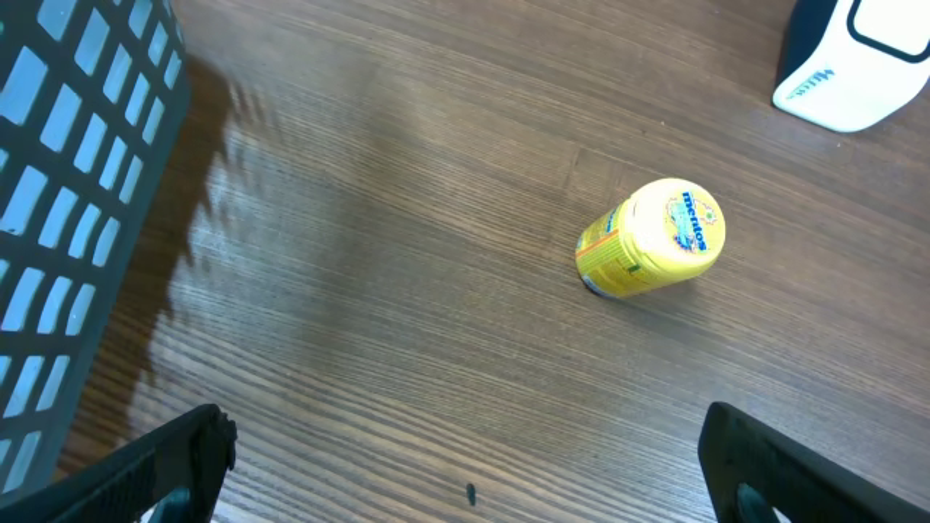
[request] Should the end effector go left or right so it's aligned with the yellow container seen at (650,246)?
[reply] right
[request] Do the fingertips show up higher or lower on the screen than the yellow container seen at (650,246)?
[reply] lower
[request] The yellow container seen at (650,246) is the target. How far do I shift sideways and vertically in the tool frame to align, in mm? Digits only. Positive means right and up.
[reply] (98, -29)
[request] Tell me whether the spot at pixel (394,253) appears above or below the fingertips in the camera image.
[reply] above
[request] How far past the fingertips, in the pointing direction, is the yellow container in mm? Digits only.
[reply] 157
